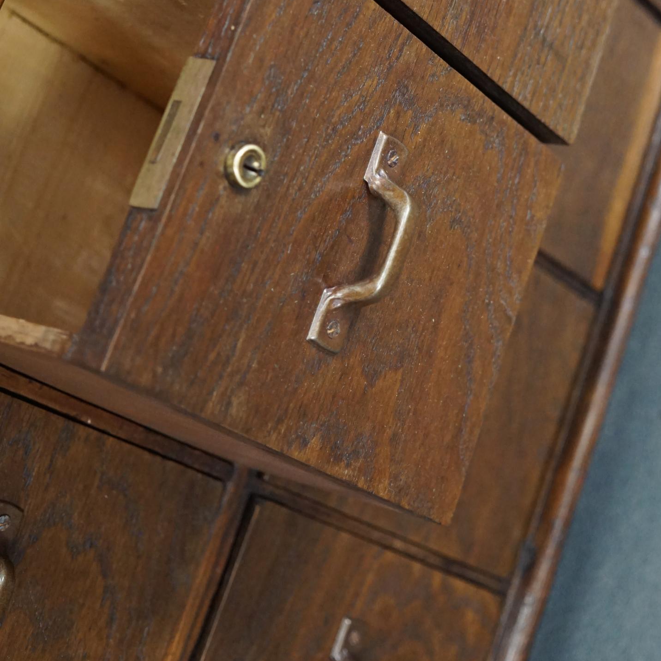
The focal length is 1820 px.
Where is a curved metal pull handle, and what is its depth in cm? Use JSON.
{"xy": [393, 262], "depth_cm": 82.8}
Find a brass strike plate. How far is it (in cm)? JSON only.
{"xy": [171, 133], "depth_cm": 77.5}
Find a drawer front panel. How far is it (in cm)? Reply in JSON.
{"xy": [340, 236], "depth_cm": 82.9}
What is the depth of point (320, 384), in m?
0.819
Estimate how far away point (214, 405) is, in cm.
77.4
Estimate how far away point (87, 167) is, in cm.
107.5
